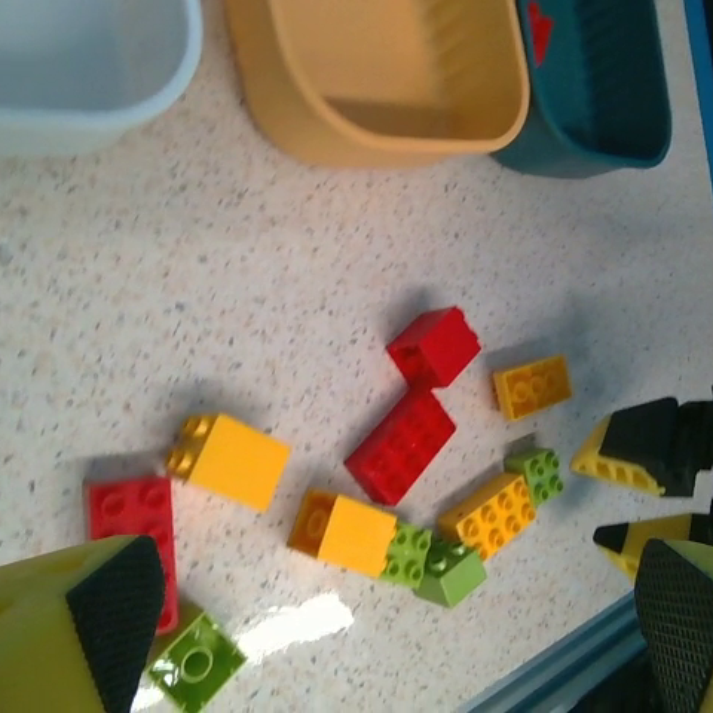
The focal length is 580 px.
Reading the photo as a north-up map, which of the yellow-orange brick at <531, 386> or the green brick at <193, 660> would you reach first when walking in from its northern edge?
the yellow-orange brick
Sorting the yellow brick at <223, 456> and the yellow-orange brick at <531, 386> by pixel x in descending order, which comes first, the yellow-orange brick at <531, 386> or the yellow brick at <223, 456>?
the yellow-orange brick
If the photo were rotated 90 degrees clockwise, would the green brick at <193, 660> appear below or above the yellow-orange brick at <531, 386>?
above
If y coordinates were measured upward from the bottom edge of the photo, which of the yellow-orange brick at <531, 386> or the green brick at <193, 660> would have the larger y?
the yellow-orange brick
If x were measured leftward from the right edge, which of the green brick at <193, 660> and the image centre would have the higher x, the centre or the object?
the object
